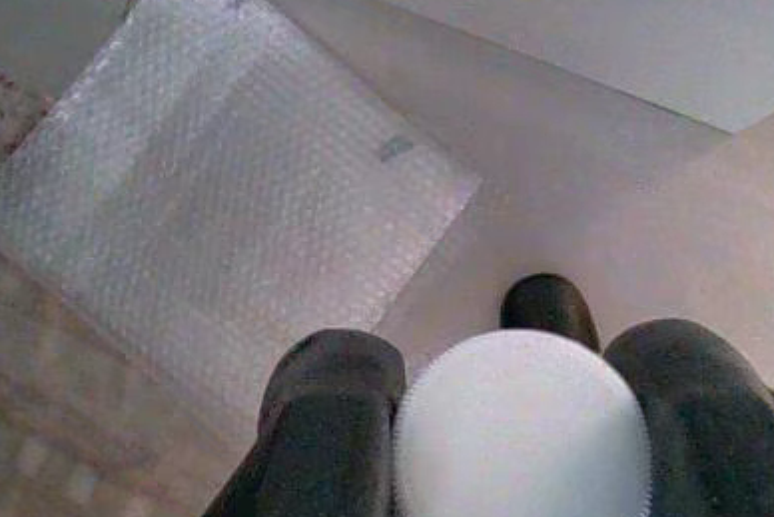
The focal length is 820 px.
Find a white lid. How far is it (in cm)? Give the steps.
Location: (521, 464)
Edges: (395, 468), (649, 468)
Apparent size = 649 - 395 = 254 px
Real size ≈ 2.5 cm
Depth = focal length * real size / apparent size = 820 * 2.5 / 254 = 8.1 cm
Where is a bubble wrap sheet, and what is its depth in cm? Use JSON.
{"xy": [224, 202], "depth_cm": 63.4}
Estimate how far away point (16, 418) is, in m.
0.685
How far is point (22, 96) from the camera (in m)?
0.661
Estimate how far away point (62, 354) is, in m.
0.671
